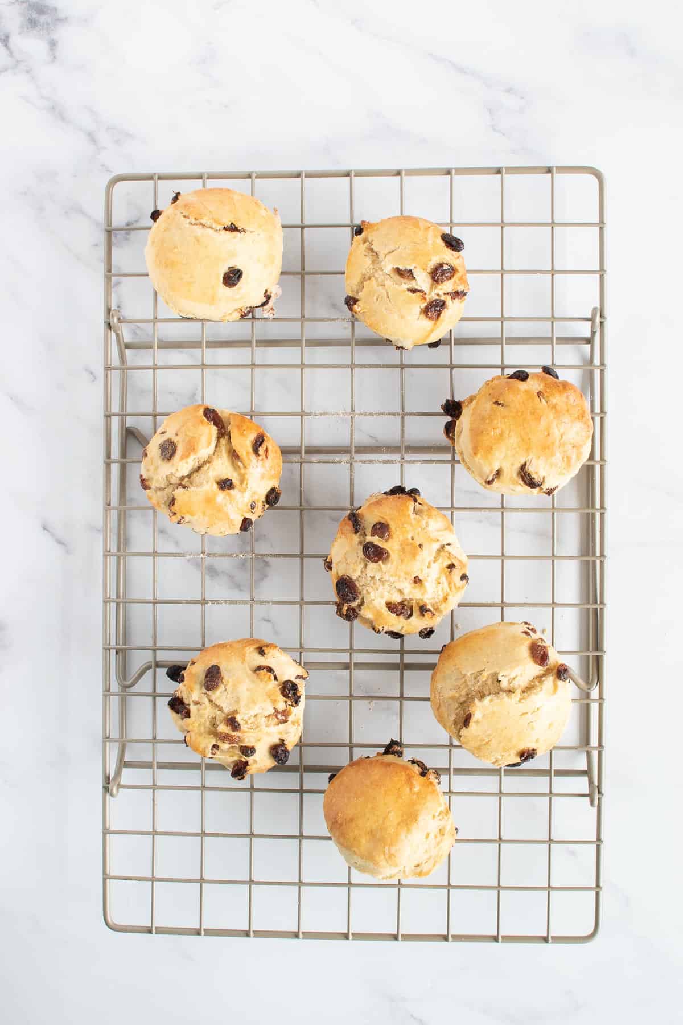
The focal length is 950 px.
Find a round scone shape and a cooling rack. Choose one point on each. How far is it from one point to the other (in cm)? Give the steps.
Round scone shape: pixel (502, 693), depth ≈ 44.7 cm
Cooling rack: pixel (288, 591), depth ≈ 52.0 cm
Offset across the image ≈ 11.3 cm
Depth offset = 52.0 - 44.7 = 7.3 cm
Total distance = √(offset across the image² + depth offset²) = √(11.3² + 7.3²) = 13.5 cm
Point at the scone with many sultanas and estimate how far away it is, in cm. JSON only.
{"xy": [396, 565], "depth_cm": 44.6}
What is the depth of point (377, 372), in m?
0.517
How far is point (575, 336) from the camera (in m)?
0.514
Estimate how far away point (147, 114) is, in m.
0.524
